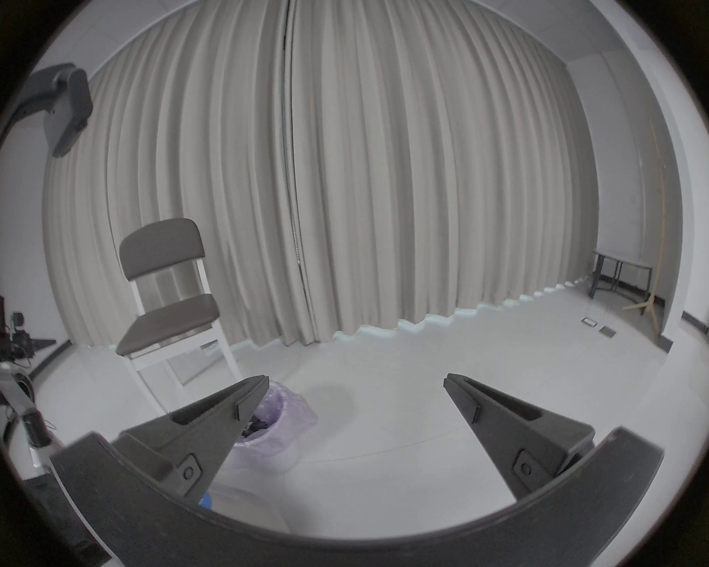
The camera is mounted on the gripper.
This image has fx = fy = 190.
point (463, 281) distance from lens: 1.126 m
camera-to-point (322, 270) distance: 0.970 m
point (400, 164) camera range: 0.880 m
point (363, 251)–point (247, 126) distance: 0.900 m
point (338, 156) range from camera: 0.821 m
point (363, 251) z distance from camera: 1.009 m
